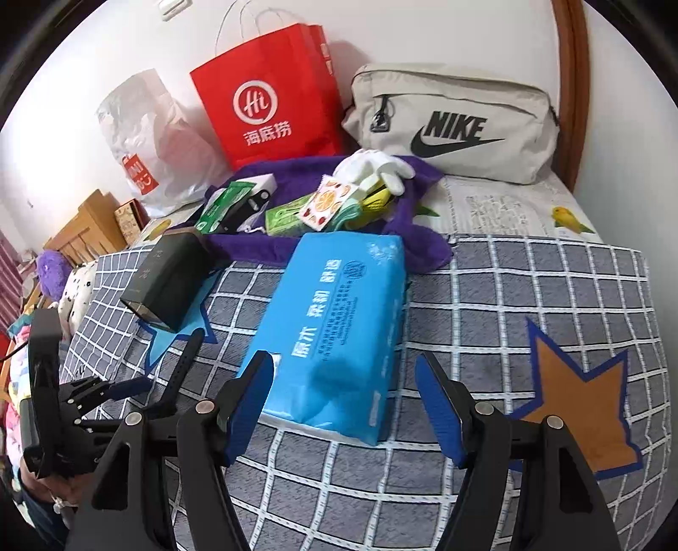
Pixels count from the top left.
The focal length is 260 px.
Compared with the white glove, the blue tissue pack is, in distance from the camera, closer.
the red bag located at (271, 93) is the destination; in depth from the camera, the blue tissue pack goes farther
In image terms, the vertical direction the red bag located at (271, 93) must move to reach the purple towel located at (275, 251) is down.
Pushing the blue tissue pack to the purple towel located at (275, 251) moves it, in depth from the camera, farther
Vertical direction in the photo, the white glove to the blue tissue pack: down.
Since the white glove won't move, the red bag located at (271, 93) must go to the right in the image to meet it.
